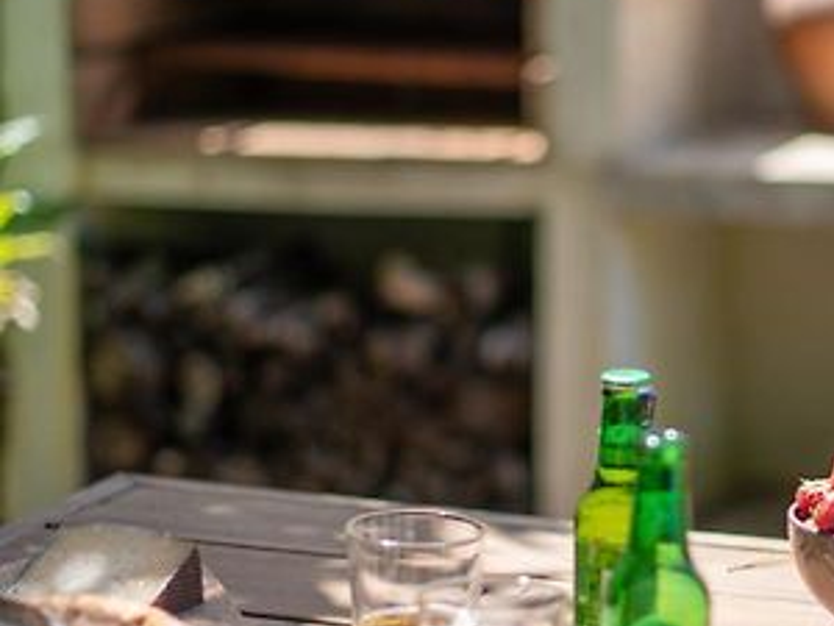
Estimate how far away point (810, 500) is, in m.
2.061
